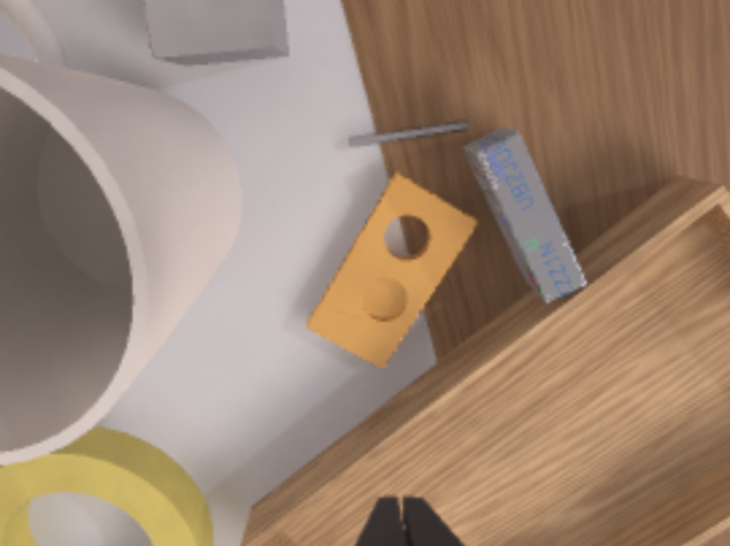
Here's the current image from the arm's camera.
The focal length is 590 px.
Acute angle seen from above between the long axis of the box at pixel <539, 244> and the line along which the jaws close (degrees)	61 degrees
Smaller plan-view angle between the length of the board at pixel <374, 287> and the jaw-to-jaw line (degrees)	61 degrees
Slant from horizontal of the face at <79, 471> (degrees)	1 degree
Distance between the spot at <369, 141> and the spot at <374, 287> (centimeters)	6 centimeters
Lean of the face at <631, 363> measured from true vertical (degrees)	90 degrees
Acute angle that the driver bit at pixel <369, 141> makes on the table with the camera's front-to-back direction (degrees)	81 degrees
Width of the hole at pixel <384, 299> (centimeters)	2 centimeters
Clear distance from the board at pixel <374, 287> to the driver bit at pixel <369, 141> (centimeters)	1 centimeter
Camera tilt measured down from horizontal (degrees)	75 degrees
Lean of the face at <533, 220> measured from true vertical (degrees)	90 degrees
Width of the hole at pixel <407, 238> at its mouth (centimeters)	2 centimeters
